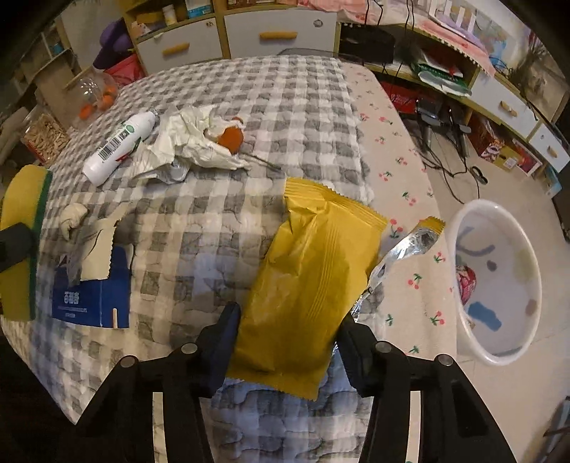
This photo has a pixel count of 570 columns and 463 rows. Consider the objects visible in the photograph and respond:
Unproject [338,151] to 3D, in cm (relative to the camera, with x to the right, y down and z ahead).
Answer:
(4.6, -8.9, 17.9)

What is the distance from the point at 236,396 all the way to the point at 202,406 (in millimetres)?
25

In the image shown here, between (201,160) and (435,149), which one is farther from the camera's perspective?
(435,149)

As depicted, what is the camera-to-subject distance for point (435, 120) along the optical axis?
0.533 meters

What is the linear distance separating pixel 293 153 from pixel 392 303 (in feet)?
0.474

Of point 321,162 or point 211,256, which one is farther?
point 321,162

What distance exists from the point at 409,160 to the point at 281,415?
0.241m

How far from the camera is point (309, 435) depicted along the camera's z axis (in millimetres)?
97

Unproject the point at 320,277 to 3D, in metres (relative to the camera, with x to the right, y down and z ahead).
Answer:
(0.016, 0.013, 0.104)

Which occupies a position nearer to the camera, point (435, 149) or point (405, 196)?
point (405, 196)

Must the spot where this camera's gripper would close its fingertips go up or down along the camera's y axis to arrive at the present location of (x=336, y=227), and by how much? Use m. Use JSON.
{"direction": "up", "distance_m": 0.048}

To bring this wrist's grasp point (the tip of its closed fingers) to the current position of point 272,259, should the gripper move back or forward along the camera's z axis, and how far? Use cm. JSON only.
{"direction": "back", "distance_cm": 1.9}

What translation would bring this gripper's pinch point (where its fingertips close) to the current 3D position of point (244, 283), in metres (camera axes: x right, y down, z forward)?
(-0.027, -0.016, 0.008)

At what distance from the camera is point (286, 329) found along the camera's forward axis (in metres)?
0.101

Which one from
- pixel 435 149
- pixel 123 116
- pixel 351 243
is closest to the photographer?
pixel 351 243

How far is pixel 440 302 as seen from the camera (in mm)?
130

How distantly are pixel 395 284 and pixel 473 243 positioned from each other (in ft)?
0.724

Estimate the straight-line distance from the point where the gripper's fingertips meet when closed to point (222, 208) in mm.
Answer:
89

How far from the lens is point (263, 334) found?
0.100 metres

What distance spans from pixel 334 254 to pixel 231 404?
4.24 inches

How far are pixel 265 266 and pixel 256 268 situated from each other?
0.033 m

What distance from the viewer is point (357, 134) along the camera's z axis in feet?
0.627

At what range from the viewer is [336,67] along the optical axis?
0.262 meters

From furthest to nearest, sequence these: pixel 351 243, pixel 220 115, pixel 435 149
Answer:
1. pixel 435 149
2. pixel 220 115
3. pixel 351 243

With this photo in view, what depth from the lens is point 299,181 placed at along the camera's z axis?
120mm

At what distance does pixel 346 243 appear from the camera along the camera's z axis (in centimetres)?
10.8

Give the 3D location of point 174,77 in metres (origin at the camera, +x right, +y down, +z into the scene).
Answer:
(-0.209, -0.324, 0.274)
